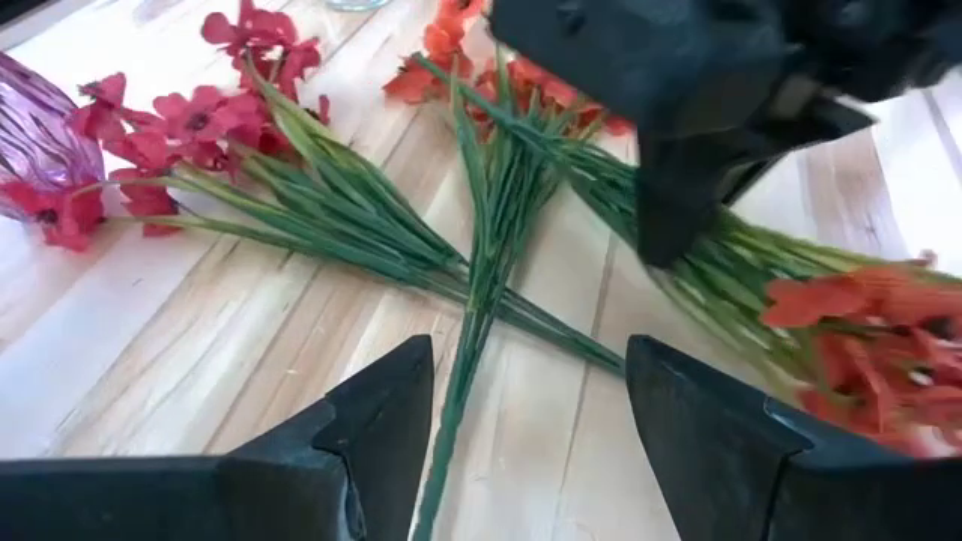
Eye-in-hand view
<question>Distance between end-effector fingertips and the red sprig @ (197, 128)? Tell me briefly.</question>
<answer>The red sprig @ (197, 128) lies roughly 19.1 cm from the fingertips.</answer>
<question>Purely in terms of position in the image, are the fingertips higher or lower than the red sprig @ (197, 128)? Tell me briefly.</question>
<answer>In the image, the fingertips appear lower than the red sprig @ (197, 128).</answer>
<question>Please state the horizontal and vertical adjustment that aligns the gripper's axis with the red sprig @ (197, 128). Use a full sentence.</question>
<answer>It's 13.8 cm to the left and 4.4 cm up in the gripper's frame.</answer>
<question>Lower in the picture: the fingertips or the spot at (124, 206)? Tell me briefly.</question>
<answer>The fingertips are lower in the picture.</answer>
